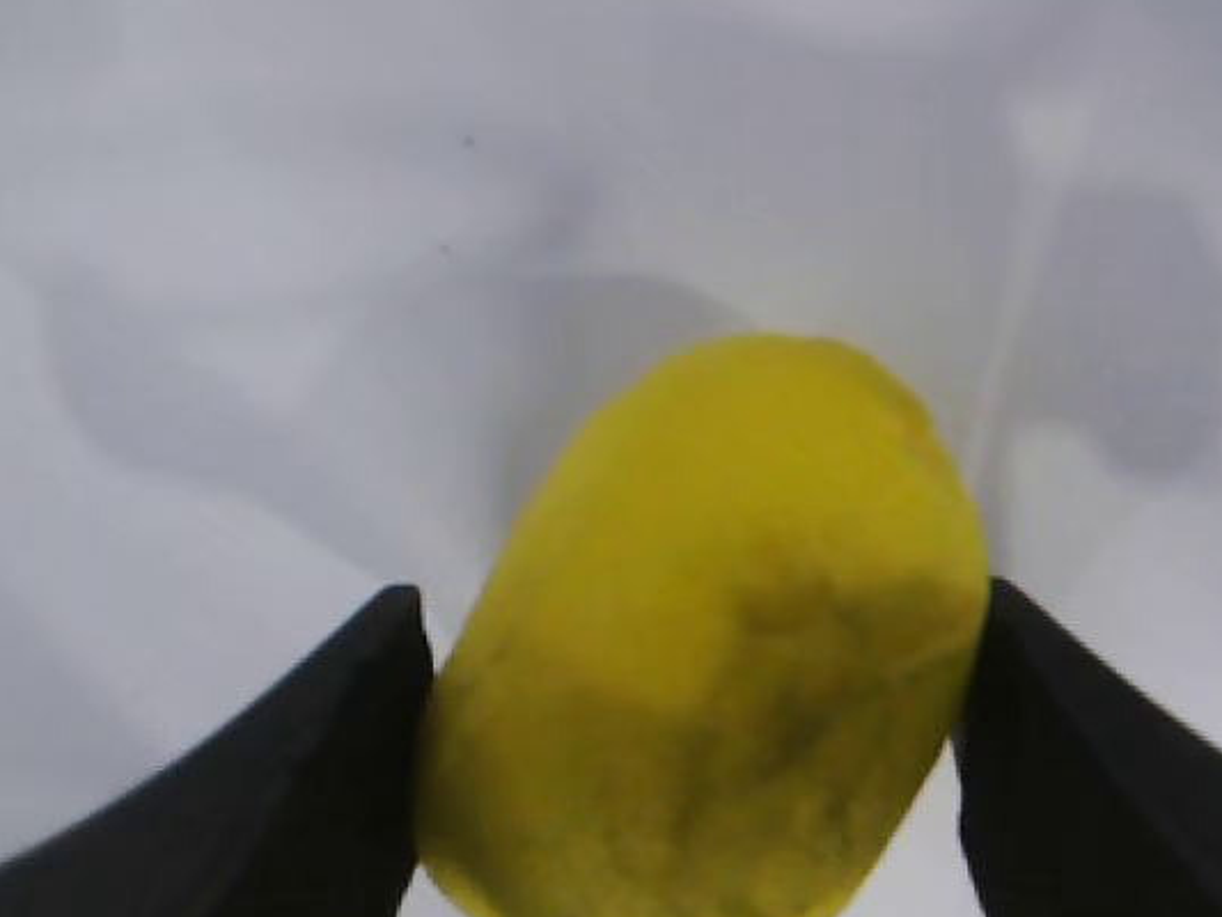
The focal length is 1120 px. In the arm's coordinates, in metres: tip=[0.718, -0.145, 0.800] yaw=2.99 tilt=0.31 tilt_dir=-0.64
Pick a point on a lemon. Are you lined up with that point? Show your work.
Lemon: at (709, 661)
Spot straight below the gripper: (689, 659)
Error right in the picture ~ 0.008 m
Error up in the picture ~ 0.013 m
Picture right, in the arm's axes = (cos(yaw), sin(yaw)) = (cos(2.99), sin(2.99)) = (-0.989, 0.151)
Picture up, in the arm's axes = (-sin(yaw), cos(yaw)) = (-0.151, -0.989)
Move = error right * picture right + error up * picture up = 0.008 * (-0.989, 0.151) + 0.013 * (-0.151, -0.989) = (-0.010, -0.012) m
New position = tip + move = (0.718, -0.145) + (-0.010, -0.012) = (0.708, -0.157) m
Length of the move = sqrt((-0.010)**2 + (-0.012)**2) = 0.016 m
Lined up (within 0.02 m)? 0.016 < 0.02, so yes
